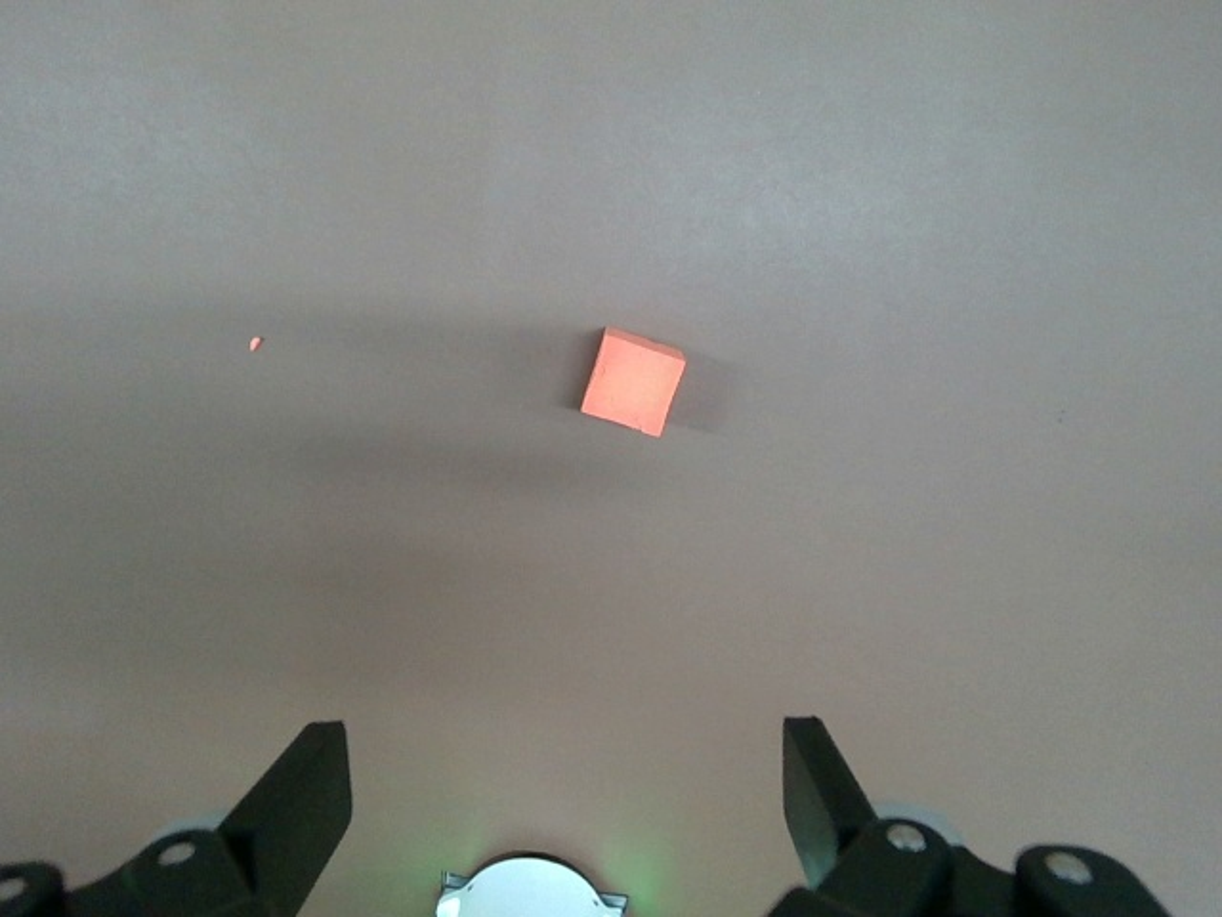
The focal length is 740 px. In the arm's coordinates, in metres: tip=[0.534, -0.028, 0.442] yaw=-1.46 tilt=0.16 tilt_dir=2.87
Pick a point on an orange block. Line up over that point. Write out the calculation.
Orange block: pixel (634, 381)
Where the gripper would land: (627, 402)
Gap right in the image ≈ 0.006 m
Gap up in the image ≈ 0.015 m
Image right, in the arm's axes = (cos(yaw), sin(yaw)) = (cos(-1.46), sin(-1.46)) = (0.111, -0.994)
Image up, in the arm's axes = (-sin(yaw), cos(yaw)) = (0.994, 0.111)
Move = gap right * image right + gap up * image up = 0.006 * (0.111, -0.994) + 0.015 * (0.994, 0.111) = (0.016, -0.004) m
Target = tip + move = (0.534, -0.028) + (0.016, -0.004) = (0.550, -0.032) m
Distance to move = sqrt(0.016^2 + (-0.004)^2) = 0.016 m
Lined up before moving (within 0.02 m)? 0.016 < 0.02, so yes
